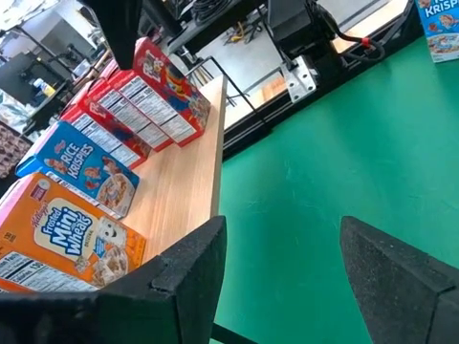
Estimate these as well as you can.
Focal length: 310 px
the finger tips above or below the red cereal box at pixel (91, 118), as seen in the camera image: below
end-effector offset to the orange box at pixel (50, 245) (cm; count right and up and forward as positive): [-16.8, -7.5, 10.5]
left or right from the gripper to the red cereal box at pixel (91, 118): left
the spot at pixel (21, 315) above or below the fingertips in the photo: below
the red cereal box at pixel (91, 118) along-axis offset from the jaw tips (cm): 31.8
